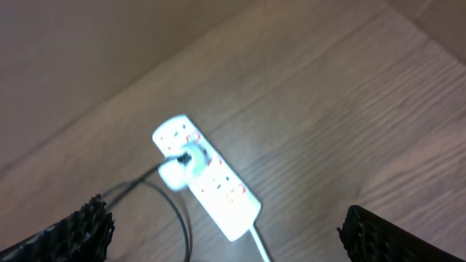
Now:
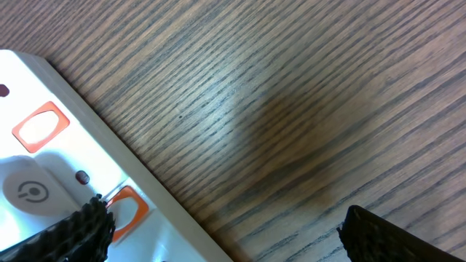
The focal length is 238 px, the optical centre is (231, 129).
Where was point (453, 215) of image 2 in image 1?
[316, 170]
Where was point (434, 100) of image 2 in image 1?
[308, 136]
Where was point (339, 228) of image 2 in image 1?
on the gripper
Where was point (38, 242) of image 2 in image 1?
on the gripper
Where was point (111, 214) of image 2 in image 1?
on the gripper
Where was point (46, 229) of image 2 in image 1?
on the gripper
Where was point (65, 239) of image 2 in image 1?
on the gripper
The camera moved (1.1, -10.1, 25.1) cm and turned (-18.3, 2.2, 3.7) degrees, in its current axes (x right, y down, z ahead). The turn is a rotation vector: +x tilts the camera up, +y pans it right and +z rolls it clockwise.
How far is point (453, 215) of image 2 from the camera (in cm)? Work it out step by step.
Match in image 1: (316, 170)
Lens distortion: small
With the camera's turn undone = (316, 170) rotated by (18.3, -2.2, -3.7) degrees = (306, 88)
Parallax in x = 306 - 453 = -147 px
Pixels from centre = 306 - 231 = 75 px
Depth = (focal length * move right - pixels from centre * move ahead) / parallax = (238 * 1.1 - 75 * 25.1) / (-147) = (261.8 - 1882.5) / (-147) = -1620.7 / (-147) = 11.0 cm
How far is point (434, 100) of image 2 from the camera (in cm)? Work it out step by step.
Match in image 1: (308, 136)
Lens distortion: small
With the camera's turn undone = (308, 136) rotated by (18.3, -2.2, -3.7) degrees = (299, 53)
Parallax in x = 299 - 434 = -135 px
Pixels from centre = 299 - 231 = 68 px
Depth = (focal length * move right - pixels from centre * move ahead) / parallax = (238 * 1.1 - 68 * 25.1) / (-135) = (261.8 - 1706.8) / (-135) = -1445 / (-135) = 10.7 cm
